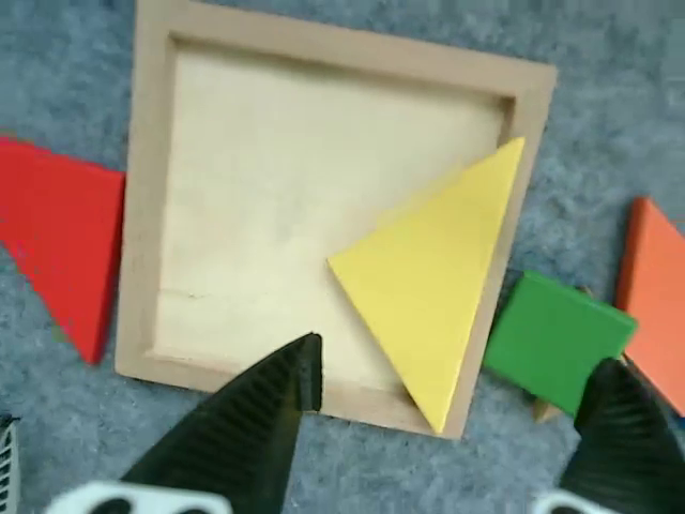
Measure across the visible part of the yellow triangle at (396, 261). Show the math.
Physical span ~ 4.4 cm
Edge pixels: (347, 248), (482, 286)
Apparent span = sqrt((482 - 347)**2 + (286 - 248)**2) = 140 px
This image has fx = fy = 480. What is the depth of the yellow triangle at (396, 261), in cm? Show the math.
Distance from the camera = focal length * physical span / apparent span = 480 * 4.4 / 140 = 15.1 cm
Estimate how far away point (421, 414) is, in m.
0.165
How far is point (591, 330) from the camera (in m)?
0.145
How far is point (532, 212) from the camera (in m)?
0.156
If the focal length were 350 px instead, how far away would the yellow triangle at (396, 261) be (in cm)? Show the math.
Distance from the camera = focal length * physical span / apparent span = 350 * 4.4 / 140 = 11.0 cm
